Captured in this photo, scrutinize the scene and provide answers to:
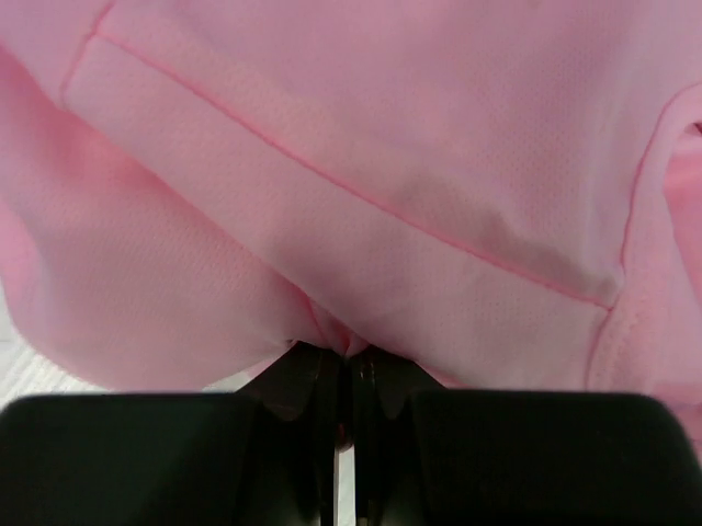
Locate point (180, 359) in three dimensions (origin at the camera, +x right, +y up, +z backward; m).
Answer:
(-0.043, -0.026, -0.112)

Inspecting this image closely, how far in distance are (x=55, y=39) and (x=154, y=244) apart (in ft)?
0.144

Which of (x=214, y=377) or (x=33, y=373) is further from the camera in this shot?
(x=33, y=373)

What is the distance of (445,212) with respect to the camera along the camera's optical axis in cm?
9.1

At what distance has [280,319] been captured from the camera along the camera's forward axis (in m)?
0.099

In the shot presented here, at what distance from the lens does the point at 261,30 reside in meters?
0.086

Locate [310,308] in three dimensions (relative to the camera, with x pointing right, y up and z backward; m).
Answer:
(-0.008, -0.011, -0.101)

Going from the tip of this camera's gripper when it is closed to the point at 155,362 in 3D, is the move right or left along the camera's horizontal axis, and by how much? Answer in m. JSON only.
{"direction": "left", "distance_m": 0.050}

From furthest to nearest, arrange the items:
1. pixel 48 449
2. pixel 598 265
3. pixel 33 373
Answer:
pixel 33 373
pixel 598 265
pixel 48 449

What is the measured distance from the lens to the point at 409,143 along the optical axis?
3.57 inches

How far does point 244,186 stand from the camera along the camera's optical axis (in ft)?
0.286

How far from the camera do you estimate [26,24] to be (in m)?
0.084

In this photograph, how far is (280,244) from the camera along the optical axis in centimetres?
9.0

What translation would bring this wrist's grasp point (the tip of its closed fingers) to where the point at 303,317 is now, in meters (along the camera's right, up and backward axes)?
(-0.010, 0.008, 0.049)

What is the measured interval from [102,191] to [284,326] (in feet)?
0.165

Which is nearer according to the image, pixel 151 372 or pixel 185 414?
pixel 185 414

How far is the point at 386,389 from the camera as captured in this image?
7.9 centimetres

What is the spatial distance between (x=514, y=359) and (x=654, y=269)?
0.185 ft

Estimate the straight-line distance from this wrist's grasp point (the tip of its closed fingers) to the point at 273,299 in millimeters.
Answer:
55

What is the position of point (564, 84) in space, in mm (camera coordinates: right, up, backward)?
(49, 40, -97)

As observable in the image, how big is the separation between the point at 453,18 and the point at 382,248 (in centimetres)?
5.3

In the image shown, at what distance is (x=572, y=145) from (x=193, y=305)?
94mm

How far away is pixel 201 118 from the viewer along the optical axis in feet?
0.281

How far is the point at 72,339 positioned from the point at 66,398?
0.300ft

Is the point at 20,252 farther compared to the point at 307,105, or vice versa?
the point at 20,252

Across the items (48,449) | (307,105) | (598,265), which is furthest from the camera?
(598,265)
